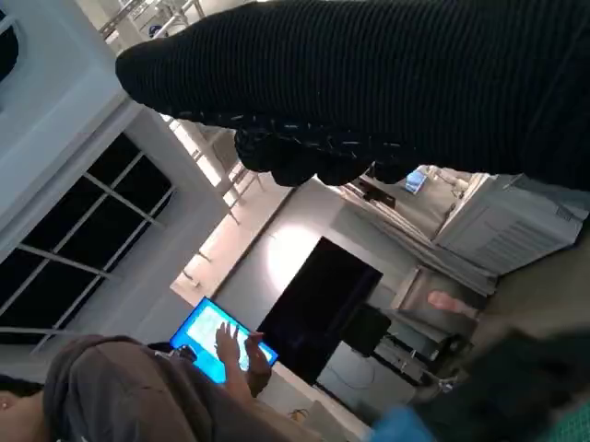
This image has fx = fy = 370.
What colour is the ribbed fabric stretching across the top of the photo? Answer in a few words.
Black
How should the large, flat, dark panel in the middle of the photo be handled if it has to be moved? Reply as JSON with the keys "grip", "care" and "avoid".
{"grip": "hold it by the outer edges with support on both sides", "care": "move it slowly and keep it upright", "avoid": "pressing on or scratching the flat front"}
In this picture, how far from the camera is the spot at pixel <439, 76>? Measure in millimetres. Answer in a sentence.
I'd estimate 59 mm.
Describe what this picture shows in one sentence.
A steeply tilted view of an indoor room shows a dark, ribbed, finger-like shape across the top, a person with raised hands at the lower left, and screens along the far wall.
